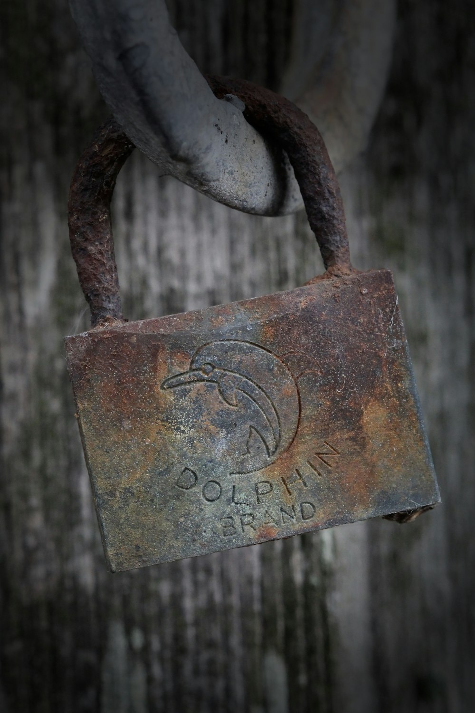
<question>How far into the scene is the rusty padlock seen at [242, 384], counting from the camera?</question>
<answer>around 14.6 centimetres</answer>
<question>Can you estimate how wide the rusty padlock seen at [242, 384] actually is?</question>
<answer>around 5.0 centimetres</answer>
